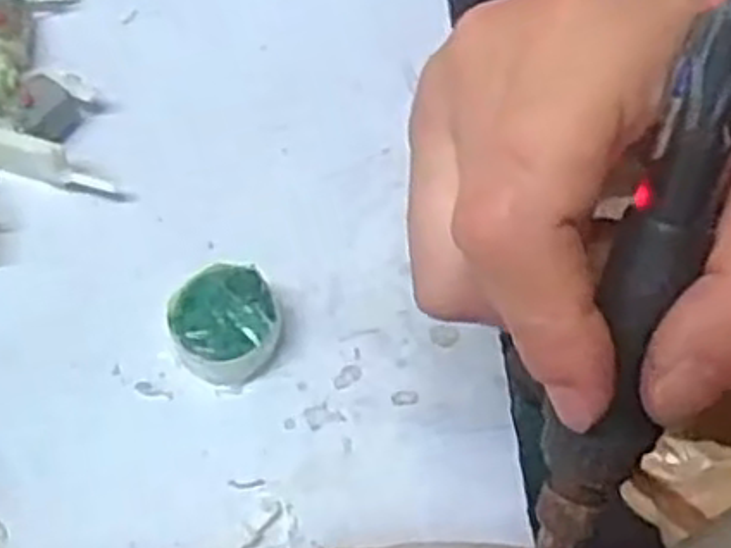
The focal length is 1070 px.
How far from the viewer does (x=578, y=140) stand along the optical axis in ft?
0.61

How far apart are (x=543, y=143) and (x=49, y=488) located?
0.19m

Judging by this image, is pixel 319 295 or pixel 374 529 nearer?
pixel 374 529

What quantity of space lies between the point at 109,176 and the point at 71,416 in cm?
8.5

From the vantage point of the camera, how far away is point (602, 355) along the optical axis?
0.19 meters

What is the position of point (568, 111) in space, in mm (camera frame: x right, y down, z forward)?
(35, -28, 188)

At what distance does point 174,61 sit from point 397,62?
8.0 centimetres

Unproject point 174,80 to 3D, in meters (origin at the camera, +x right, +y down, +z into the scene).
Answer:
(-0.068, -0.069, 0.380)

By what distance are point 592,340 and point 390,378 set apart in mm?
139

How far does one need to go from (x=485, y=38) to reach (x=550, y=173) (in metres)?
0.04

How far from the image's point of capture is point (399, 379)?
0.33 metres

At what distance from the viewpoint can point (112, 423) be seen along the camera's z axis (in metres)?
0.31

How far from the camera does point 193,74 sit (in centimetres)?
38.1

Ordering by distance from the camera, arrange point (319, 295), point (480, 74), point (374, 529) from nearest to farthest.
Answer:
point (480, 74) → point (374, 529) → point (319, 295)

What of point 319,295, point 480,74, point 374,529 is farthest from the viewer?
point 319,295

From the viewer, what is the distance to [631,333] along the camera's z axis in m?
0.20

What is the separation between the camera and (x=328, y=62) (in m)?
0.39

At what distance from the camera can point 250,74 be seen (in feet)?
1.26

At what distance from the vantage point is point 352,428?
317 millimetres

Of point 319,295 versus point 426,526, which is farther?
point 319,295

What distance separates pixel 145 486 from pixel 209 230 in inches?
3.44

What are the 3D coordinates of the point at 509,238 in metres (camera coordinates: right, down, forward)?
(0.024, -0.006, 0.184)

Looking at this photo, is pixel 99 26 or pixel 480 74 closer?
pixel 480 74
